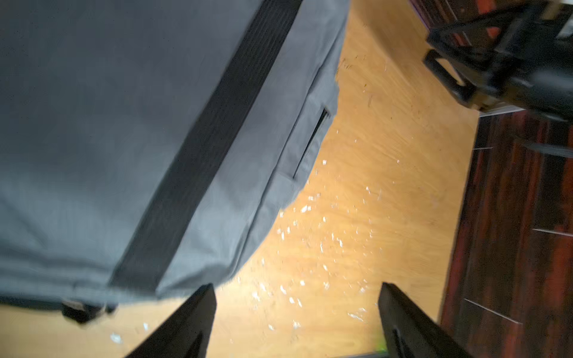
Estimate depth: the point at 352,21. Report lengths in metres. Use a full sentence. The distance from the camera to the point at 352,21 is 0.357 m.
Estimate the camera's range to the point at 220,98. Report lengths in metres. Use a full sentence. The camera is separated from the point at 220,98 by 0.193 m.
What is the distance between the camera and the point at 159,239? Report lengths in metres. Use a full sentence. The picture puts the point at 159,239 at a depth of 0.172 m.
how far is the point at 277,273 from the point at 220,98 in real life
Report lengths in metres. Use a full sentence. The segment joining the point at 220,98 and the point at 277,273 has a length of 0.248 m.
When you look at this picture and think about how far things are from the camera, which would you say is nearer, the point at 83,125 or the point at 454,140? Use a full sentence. Comparing how far the point at 83,125 and the point at 454,140 are from the camera, the nearer is the point at 83,125.
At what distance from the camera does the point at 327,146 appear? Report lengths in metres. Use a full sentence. The point at 327,146 appears at a camera distance of 0.347 m.
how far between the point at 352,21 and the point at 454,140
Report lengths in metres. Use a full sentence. The distance from the point at 352,21 to the point at 454,140 is 0.488 m.
